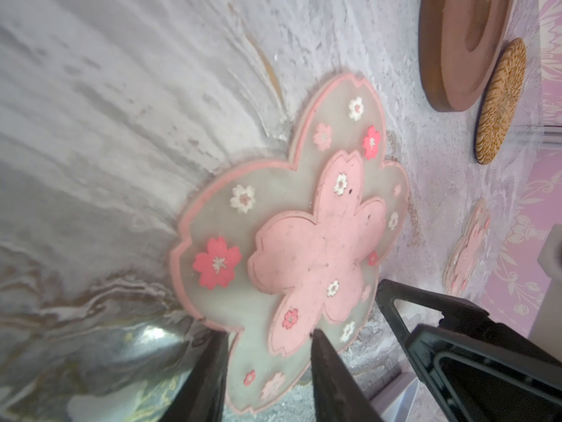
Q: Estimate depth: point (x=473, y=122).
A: Around 221 mm
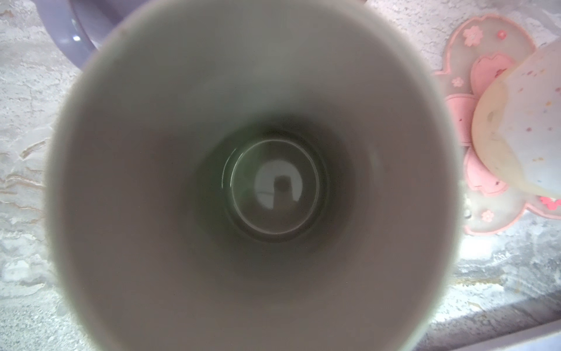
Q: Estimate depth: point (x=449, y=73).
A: Around 152 mm
